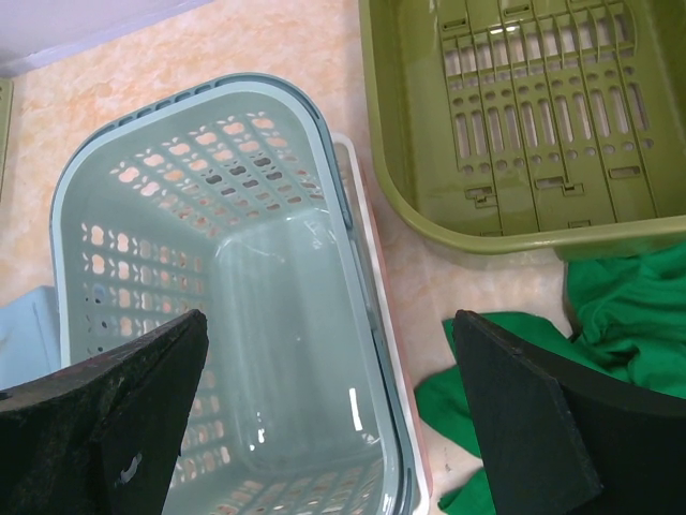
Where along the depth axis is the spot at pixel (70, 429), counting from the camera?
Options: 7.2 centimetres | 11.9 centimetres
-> 7.2 centimetres
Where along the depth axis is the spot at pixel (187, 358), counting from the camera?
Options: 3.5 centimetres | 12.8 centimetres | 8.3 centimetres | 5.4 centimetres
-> 12.8 centimetres
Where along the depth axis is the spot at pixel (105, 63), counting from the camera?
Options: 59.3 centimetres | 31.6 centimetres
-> 59.3 centimetres
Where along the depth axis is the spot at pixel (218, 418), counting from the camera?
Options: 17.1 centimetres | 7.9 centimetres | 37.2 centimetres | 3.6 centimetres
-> 37.2 centimetres
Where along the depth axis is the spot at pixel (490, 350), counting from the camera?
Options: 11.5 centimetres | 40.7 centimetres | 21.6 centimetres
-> 11.5 centimetres
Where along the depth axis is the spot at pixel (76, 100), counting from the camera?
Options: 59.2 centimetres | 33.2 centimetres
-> 59.2 centimetres
